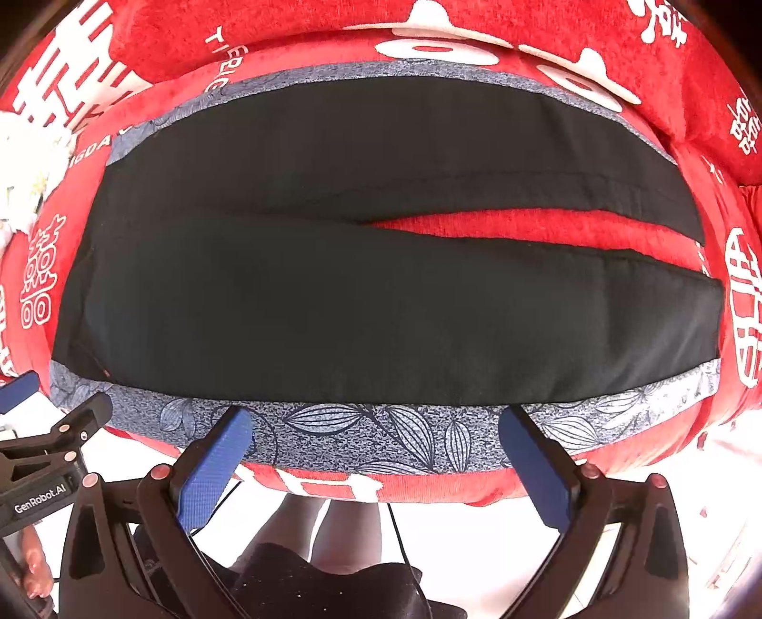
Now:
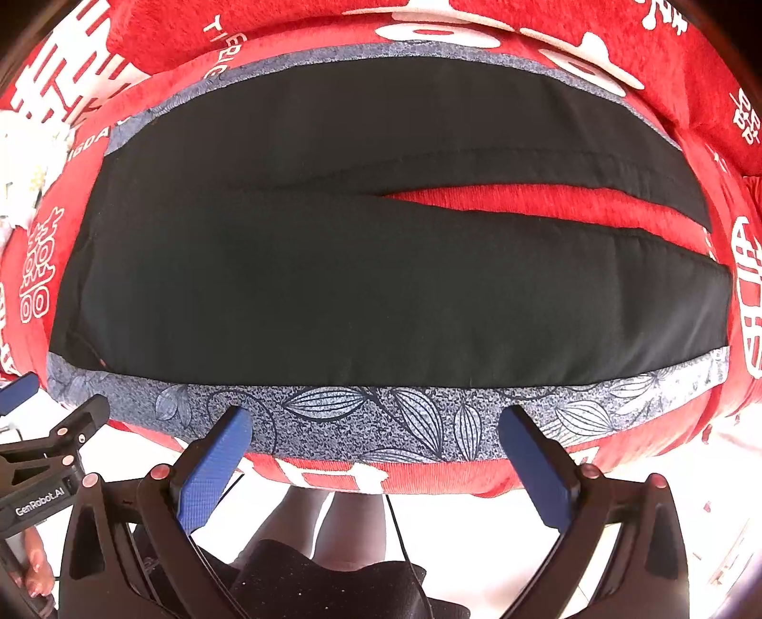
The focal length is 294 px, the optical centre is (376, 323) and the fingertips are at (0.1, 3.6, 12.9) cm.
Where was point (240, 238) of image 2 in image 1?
[238, 259]
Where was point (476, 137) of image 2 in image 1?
[470, 161]
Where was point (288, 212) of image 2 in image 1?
[285, 236]
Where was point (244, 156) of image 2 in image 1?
[242, 176]
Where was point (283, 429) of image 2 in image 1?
[284, 442]
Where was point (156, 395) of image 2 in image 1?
[161, 407]
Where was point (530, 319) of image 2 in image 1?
[516, 341]
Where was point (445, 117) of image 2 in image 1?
[440, 140]
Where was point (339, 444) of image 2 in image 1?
[337, 456]
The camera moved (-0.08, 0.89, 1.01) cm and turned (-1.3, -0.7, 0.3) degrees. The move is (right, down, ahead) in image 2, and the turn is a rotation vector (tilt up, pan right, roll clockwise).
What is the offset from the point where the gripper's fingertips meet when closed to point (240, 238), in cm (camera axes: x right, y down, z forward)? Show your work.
Match in image 1: (238, 259)
Lens distortion: too large to triangulate
Depth ≈ 16.0 cm
Right of the camera ≈ -8.2 cm
Down from the camera ≈ -5.1 cm
Offset = (right, down, depth) - fingertips = (-8.2, -5.1, 16.0) - (0.1, 3.6, 12.9) = (-8.3, -8.7, 3.1) cm
Between the fingers? no
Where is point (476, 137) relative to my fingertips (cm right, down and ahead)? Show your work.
Match in image 1: (470, 161)
Lens distortion: too large to triangulate
Depth ≈ 16.4 cm
Right of the camera ≈ 6.9 cm
Down from the camera ≈ -12.8 cm
Offset = (right, down, depth) - fingertips = (6.9, -12.8, 16.4) - (0.1, 3.6, 12.9) = (6.8, -16.4, 3.5) cm
Between the fingers? no
